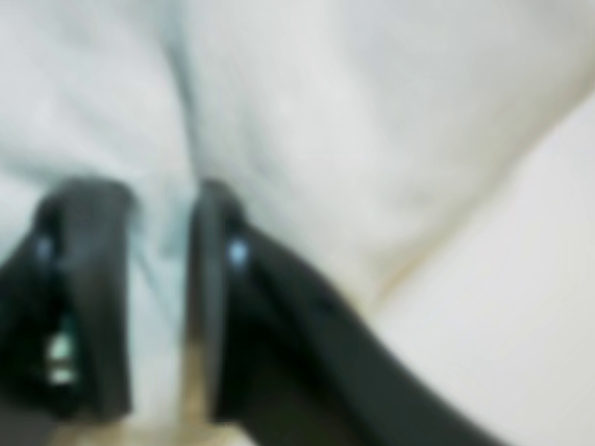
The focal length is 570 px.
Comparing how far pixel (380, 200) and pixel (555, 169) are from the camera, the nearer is pixel (380, 200).
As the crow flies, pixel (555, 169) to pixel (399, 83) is 52 mm.
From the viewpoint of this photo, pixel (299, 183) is 131 mm away.
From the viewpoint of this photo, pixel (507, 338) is 168 mm away.
